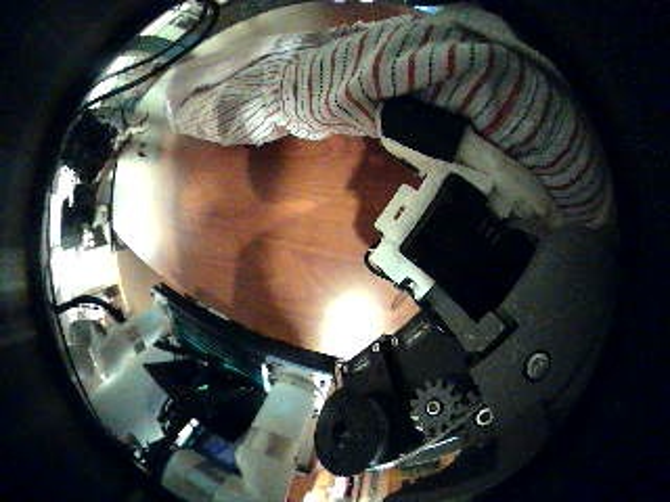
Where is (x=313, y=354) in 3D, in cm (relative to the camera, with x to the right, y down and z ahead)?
(-3.3, 21.6, 27.8)

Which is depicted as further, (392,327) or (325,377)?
(325,377)

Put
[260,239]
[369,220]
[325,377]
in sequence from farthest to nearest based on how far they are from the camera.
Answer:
[325,377] → [260,239] → [369,220]

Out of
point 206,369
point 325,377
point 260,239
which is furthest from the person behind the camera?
point 206,369

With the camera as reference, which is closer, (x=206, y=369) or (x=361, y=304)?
(x=361, y=304)

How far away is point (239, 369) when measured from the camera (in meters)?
0.29

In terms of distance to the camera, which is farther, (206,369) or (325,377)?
(206,369)

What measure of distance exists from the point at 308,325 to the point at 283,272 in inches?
2.53

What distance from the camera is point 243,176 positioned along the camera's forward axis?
0.14m

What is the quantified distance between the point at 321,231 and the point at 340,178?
0.05 meters

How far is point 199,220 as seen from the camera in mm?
166

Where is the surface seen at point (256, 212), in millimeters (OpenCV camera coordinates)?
(-74, -35, 149)

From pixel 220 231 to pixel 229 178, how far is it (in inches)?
2.39

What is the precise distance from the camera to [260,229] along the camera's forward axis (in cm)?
15.1

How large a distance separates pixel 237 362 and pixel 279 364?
0.13 meters

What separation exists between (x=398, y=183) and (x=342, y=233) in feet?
0.21

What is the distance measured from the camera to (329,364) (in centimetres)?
25.9

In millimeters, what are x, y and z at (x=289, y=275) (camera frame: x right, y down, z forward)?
(-40, 28, 154)

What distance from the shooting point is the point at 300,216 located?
14.1 cm

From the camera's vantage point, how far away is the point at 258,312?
0.561ft

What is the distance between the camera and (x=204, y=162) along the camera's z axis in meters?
0.15

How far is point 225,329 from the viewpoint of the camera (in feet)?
0.94

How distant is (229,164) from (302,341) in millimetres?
221
